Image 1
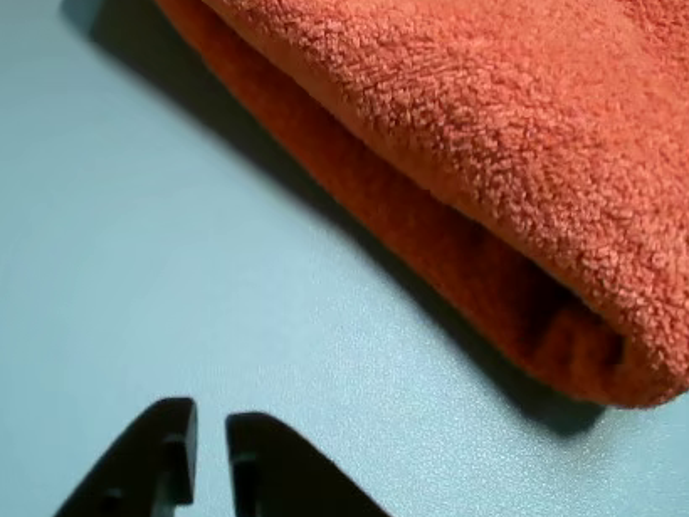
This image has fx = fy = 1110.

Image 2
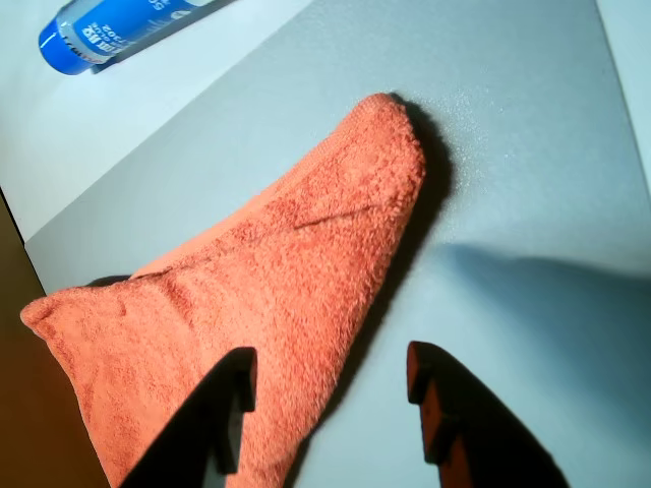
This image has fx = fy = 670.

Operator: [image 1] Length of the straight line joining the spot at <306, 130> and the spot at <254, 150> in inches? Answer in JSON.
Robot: {"result_in": 0.7}
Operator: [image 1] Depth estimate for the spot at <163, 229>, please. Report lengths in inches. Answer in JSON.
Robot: {"result_in": 10.0}
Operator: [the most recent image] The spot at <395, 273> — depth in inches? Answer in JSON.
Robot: {"result_in": 9.2}
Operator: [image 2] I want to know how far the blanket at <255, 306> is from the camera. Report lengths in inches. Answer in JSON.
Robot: {"result_in": 9.4}
